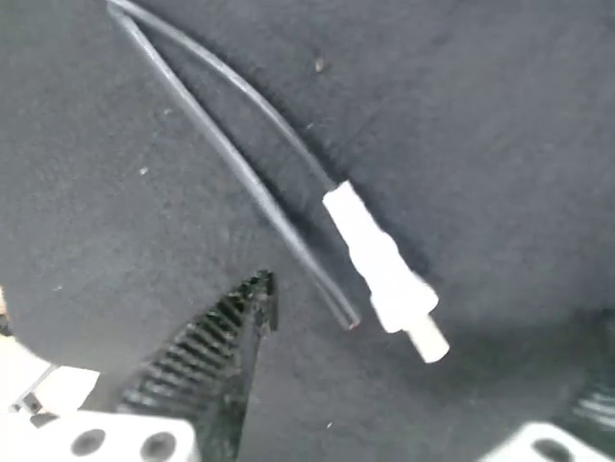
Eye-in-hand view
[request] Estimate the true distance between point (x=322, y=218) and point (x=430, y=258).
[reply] 0.034 meters or so.
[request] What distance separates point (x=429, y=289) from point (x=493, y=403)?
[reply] It's about 0.053 meters.
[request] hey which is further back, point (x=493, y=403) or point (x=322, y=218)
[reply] That would be point (x=493, y=403).
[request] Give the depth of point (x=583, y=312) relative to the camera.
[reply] It's about 0.125 meters away.
